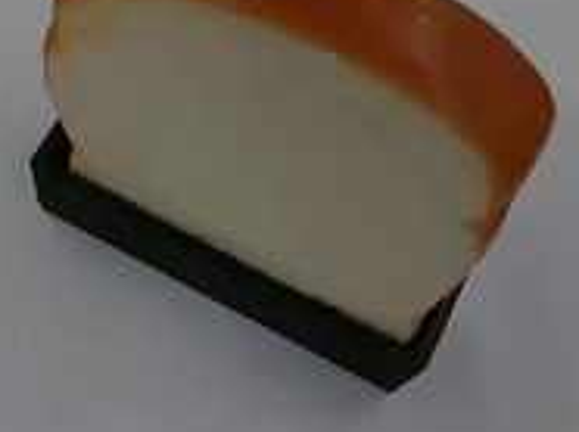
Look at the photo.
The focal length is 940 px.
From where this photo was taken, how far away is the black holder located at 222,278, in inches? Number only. 13
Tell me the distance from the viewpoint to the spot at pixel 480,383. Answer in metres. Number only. 0.36
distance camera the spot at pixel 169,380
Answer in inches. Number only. 13
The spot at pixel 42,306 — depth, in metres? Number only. 0.34
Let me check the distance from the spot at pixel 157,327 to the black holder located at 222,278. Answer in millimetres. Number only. 32
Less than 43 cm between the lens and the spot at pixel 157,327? Yep.
